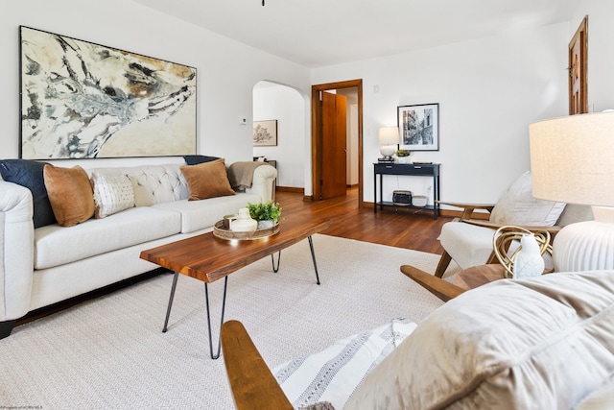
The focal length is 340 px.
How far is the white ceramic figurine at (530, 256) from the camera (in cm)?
117.3
